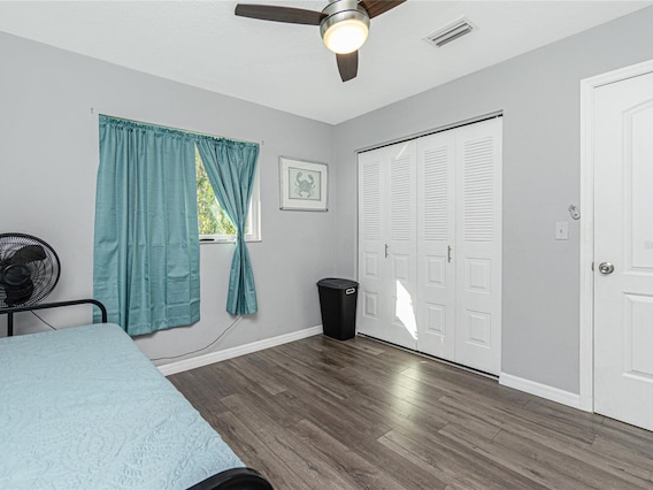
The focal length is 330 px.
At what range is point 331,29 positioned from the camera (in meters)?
1.66

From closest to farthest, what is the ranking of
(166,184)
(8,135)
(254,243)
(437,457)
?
(437,457), (8,135), (166,184), (254,243)

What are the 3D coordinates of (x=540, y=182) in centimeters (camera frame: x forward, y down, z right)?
(240, -45, 155)

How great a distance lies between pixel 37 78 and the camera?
2171 millimetres

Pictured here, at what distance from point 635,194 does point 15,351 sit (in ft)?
11.9

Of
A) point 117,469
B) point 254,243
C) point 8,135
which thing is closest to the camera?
point 117,469

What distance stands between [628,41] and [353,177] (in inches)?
94.1

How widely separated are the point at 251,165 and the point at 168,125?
81 cm

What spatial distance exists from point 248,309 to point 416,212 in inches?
74.7

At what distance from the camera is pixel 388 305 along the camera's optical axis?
11.5ft

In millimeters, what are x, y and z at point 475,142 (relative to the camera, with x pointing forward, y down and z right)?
(2782, -866, 1250)

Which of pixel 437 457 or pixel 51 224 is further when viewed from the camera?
pixel 51 224

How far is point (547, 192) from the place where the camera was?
93.5 inches

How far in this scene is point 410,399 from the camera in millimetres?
2367

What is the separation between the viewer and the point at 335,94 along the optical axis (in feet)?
10.2

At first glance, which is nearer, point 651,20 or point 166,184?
point 651,20

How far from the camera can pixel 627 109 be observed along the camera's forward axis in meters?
2.07

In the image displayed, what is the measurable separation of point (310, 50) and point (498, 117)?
61.8 inches

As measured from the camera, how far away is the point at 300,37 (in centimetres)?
218

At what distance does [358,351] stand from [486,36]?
2831 mm

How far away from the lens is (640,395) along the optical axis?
2033 mm

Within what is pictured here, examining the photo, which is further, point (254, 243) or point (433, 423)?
point (254, 243)

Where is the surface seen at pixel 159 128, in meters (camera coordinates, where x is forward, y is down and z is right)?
(2.70, -0.98, -1.41)
